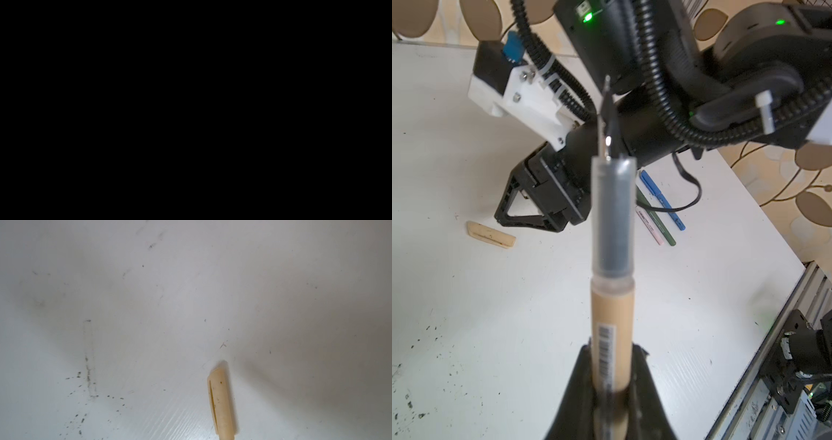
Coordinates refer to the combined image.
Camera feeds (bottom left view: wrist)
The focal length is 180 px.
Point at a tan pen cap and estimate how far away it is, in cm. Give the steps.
Location: (220, 403)
Opposite edges: (210, 407), (230, 404)
Span in pixels = sqrt((230 - 210)**2 + (407 - 404)**2) = 20 px
Physical span ~ 1.7 cm
Distance from the camera = focal length * physical span / span in pixels = 180 * 1.7 / 20 = 15.3 cm
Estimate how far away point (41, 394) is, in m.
0.229
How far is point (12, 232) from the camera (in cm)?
25.8
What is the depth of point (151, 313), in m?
0.187
